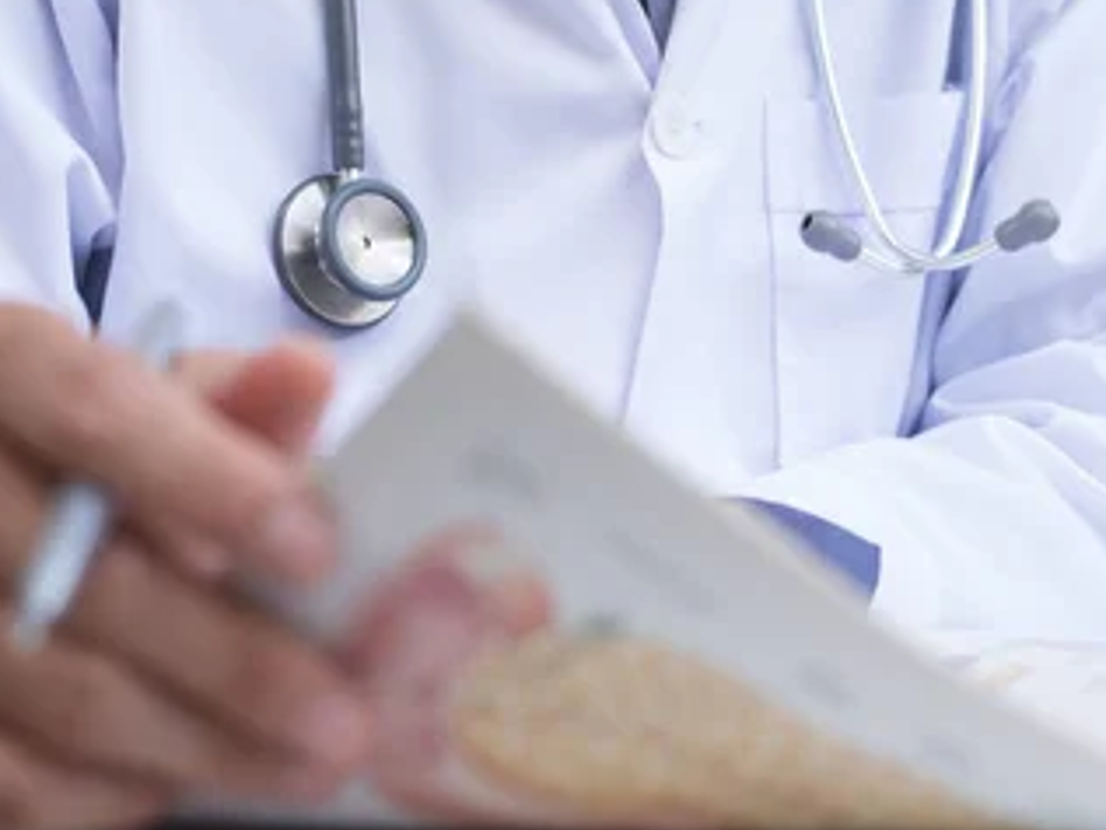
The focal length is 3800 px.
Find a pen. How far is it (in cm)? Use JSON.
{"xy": [82, 513], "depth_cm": 89.5}
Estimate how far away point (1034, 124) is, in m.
1.494
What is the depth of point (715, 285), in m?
1.409
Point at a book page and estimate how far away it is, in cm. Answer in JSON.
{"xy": [663, 660], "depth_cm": 87.8}
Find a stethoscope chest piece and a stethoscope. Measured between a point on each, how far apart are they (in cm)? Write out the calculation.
Stethoscope chest piece: pixel (348, 250), depth ≈ 132.9 cm
Stethoscope: pixel (386, 229), depth ≈ 134.6 cm
Offset in the image plane ≈ 1.4 cm
Depth offset = 134.6 - 132.9 = 1.7 cm
Straight-line distance = √(offset in the image plane² + depth offset²) = √(1.4² + 1.7²) = 2.2 cm
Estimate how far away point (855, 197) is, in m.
1.440
